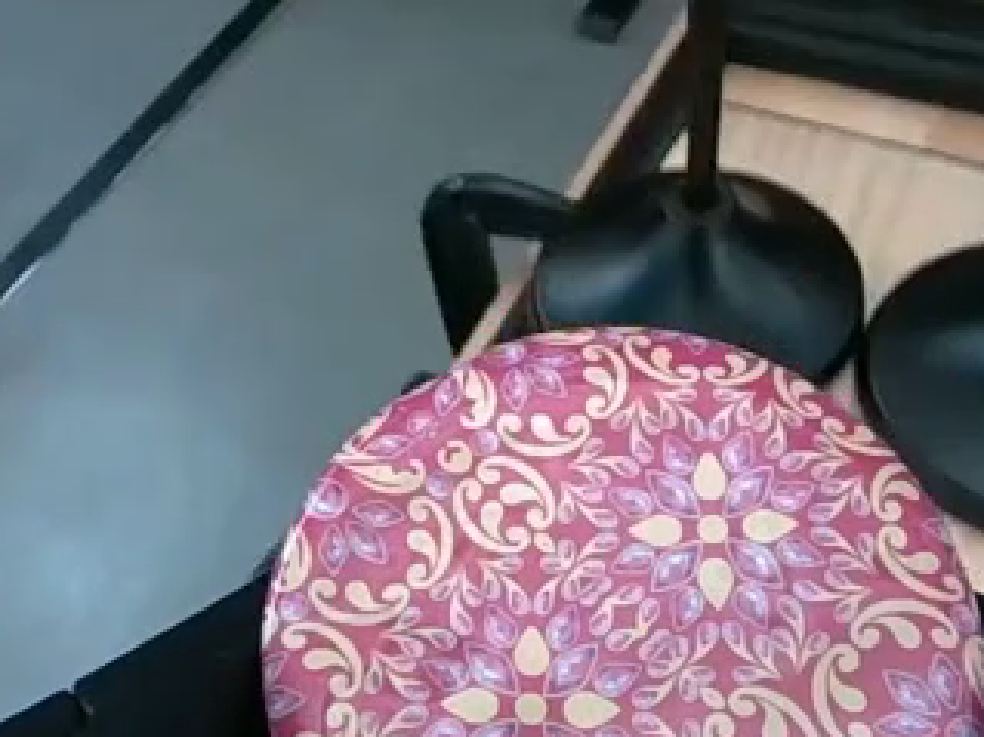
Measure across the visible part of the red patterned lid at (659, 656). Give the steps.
Actual size ~ 6.0 cm
Edge pixels: (263, 656), (982, 656)
Size in pixels = 982 - 263 = 719 px
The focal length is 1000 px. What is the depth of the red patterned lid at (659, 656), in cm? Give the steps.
Distance = focal length * actual size / size in pixels = 1000 * 6.0 / 719 = 8.3 cm
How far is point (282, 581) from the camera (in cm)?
8.7
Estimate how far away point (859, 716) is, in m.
0.080
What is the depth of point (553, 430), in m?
0.092
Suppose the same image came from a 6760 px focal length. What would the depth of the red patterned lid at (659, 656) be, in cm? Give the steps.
Distance = focal length * actual size / size in pixels = 6760 * 6.0 / 719 = 56.4 cm
